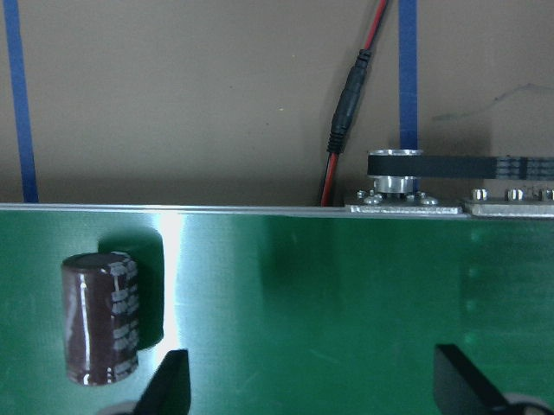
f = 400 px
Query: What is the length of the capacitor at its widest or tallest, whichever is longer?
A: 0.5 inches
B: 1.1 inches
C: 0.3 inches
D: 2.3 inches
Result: D
